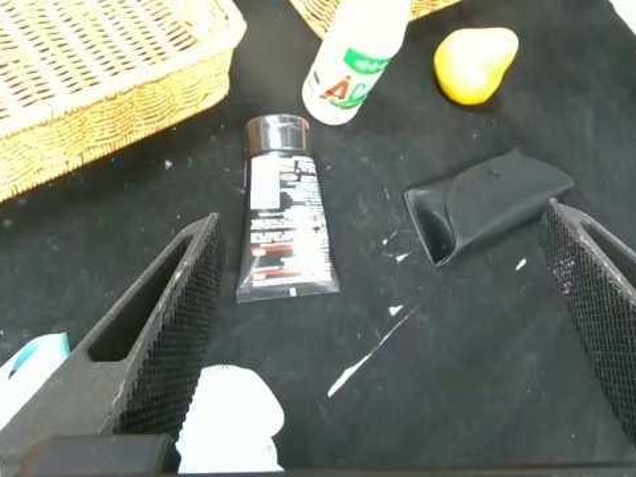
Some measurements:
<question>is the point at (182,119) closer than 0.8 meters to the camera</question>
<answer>Yes</answer>
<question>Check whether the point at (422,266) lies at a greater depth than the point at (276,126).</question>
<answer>Yes</answer>
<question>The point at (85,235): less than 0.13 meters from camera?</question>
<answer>No</answer>
